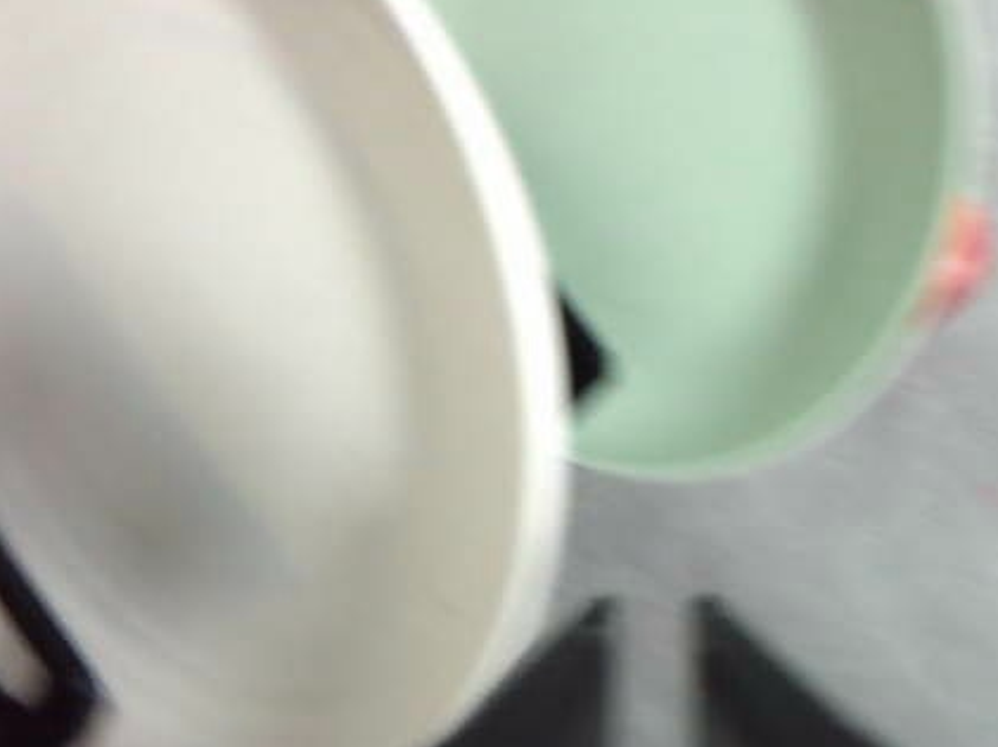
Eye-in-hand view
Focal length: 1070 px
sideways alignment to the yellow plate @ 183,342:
Left by 98 mm
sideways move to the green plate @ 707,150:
Right by 14 mm
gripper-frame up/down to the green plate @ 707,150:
Up by 35 mm
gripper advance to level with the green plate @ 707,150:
201 mm
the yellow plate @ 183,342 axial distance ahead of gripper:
109 mm
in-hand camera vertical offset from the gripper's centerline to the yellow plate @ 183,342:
Up by 7 mm
